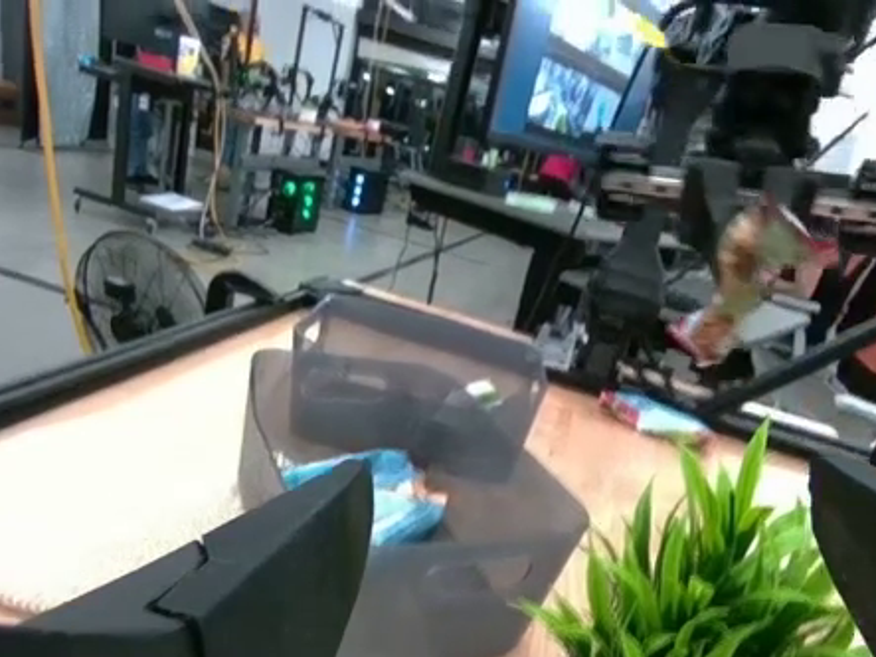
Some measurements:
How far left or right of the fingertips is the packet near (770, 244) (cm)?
11.4 centimetres to the right
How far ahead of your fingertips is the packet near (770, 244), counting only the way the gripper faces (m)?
0.234 metres
